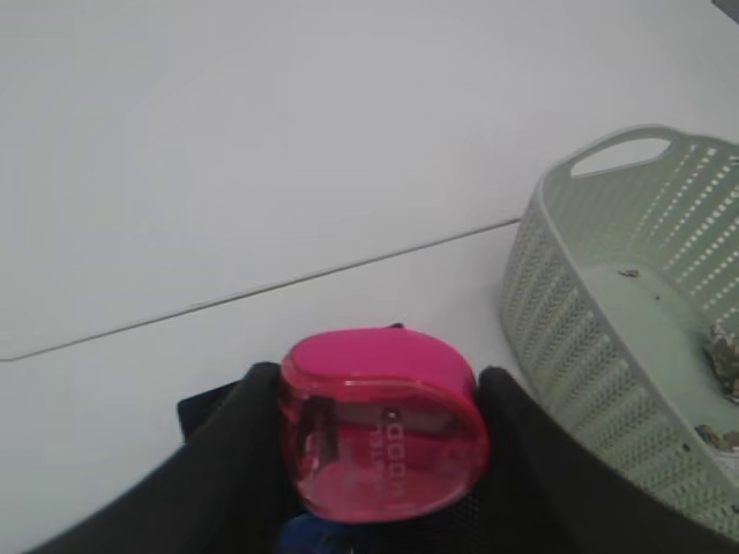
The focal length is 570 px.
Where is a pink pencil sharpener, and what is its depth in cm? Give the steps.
Location: (386, 443)
Opposite edges: (375, 329), (392, 519)
Size in the image = sqrt((392 - 375)**2 + (519 - 329)**2) = 191 px
Real size ~ 3.6 cm
Depth = focal length * real size / size in the image = 570 * 3.6 / 191 = 10.7 cm
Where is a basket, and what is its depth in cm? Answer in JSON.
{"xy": [621, 274], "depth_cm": 34.2}
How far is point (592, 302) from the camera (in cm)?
21.8
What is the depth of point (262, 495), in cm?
9.2
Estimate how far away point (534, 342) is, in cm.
26.6
